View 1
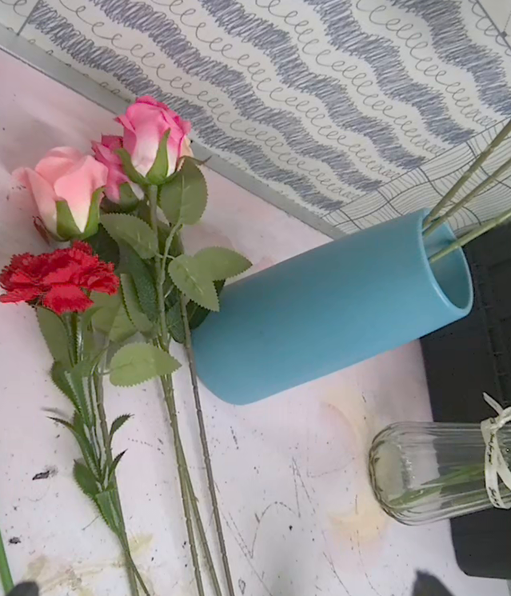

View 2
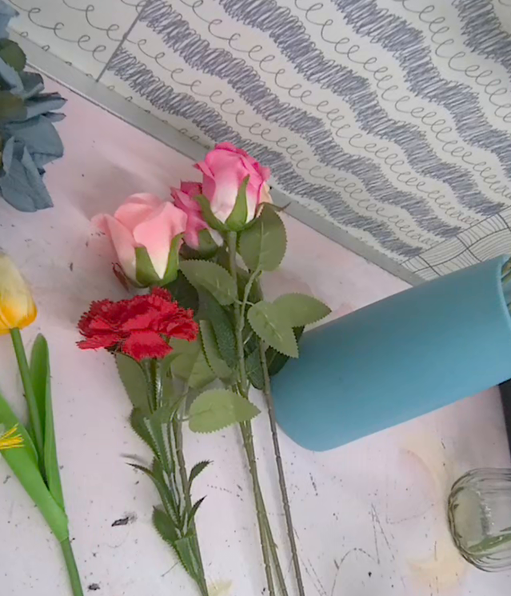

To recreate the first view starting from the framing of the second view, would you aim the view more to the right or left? Right
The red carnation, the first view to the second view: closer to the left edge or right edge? Right edge
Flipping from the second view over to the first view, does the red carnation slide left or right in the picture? Left
